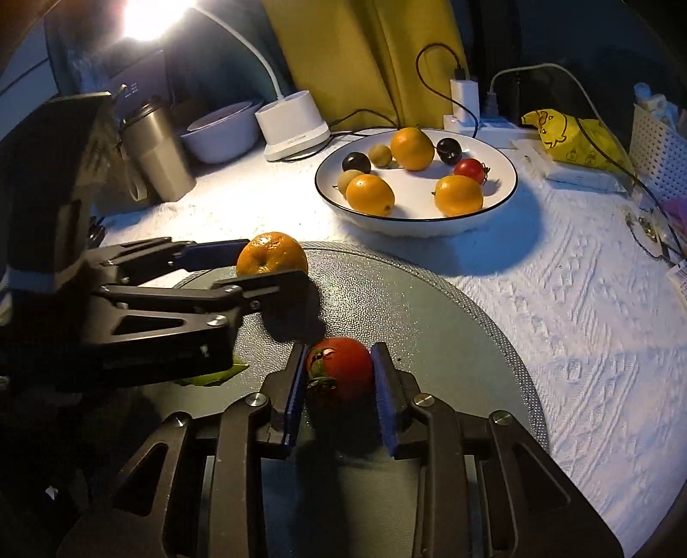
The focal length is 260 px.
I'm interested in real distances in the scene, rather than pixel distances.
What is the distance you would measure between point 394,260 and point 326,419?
0.11m

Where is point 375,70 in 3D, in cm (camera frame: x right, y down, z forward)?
(4.9, -29.1, 27.7)

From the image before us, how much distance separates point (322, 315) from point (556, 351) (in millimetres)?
141

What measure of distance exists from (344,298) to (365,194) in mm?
78

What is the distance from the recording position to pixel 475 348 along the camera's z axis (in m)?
0.12

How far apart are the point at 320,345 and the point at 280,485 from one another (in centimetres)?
7.4

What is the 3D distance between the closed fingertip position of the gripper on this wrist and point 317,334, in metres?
0.02

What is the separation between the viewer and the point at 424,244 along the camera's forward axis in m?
0.18

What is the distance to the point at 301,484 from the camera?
95 mm

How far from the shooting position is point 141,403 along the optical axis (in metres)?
0.13

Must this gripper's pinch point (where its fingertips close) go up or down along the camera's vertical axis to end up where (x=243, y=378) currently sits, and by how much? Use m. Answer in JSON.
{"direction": "down", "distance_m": 0.019}

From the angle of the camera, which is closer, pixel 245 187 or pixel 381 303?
pixel 381 303

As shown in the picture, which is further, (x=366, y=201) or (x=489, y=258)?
(x=366, y=201)

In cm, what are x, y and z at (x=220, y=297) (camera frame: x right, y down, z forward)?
(-4.8, 0.6, 9.9)

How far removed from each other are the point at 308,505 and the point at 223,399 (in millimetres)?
76

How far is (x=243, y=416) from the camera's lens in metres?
0.07

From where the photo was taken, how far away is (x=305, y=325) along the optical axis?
0.505 ft

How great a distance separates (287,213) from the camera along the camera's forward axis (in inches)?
9.54

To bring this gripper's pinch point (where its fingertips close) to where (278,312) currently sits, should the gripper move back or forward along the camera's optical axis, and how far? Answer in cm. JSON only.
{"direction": "forward", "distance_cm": 3.4}

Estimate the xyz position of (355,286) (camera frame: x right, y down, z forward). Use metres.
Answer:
(0.009, 0.003, 0.166)

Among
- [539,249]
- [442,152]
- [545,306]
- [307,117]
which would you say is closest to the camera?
[545,306]

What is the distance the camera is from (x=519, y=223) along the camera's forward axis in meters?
0.17

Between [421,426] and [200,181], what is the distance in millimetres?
441

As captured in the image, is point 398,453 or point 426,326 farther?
point 426,326

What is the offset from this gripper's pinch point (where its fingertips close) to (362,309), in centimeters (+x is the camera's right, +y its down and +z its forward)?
(1.2, -2.0, 2.4)

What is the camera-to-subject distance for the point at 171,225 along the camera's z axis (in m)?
0.29

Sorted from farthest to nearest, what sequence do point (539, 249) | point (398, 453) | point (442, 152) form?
1. point (442, 152)
2. point (539, 249)
3. point (398, 453)
